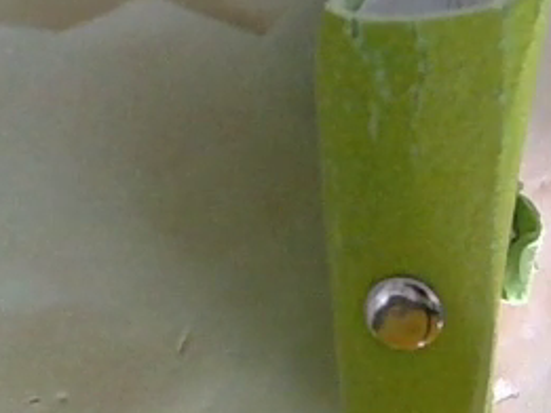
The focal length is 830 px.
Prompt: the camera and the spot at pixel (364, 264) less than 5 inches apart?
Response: Yes.

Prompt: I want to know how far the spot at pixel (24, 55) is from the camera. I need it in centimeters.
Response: 8.4

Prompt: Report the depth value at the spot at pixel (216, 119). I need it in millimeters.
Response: 102

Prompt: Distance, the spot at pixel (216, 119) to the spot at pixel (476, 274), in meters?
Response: 0.045

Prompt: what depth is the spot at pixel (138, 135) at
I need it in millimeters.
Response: 95

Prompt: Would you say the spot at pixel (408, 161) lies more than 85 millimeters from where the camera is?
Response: No.

